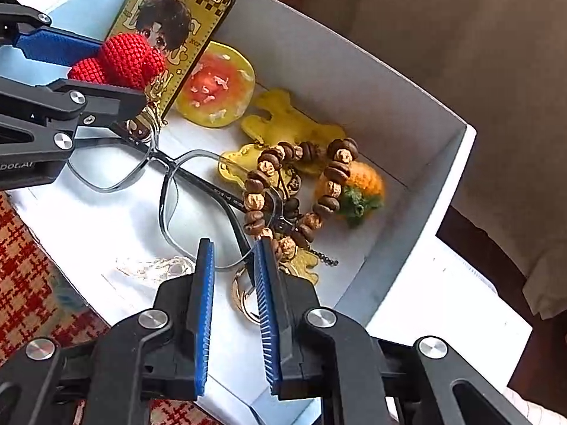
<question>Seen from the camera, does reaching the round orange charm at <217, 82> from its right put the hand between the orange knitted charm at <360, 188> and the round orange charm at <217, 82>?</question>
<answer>yes</answer>
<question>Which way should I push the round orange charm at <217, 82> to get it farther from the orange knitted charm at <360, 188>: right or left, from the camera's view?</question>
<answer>left</answer>
